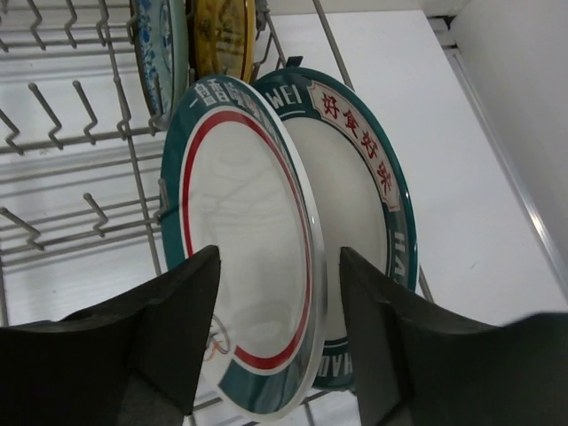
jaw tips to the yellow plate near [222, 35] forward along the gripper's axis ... 9in
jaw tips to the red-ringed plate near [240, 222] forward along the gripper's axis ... 2in
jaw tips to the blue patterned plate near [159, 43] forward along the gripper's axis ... 9in
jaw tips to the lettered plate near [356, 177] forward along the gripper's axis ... 2in
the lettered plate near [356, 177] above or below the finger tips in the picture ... above
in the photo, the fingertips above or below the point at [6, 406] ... above
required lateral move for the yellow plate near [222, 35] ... left
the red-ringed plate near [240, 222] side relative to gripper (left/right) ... left
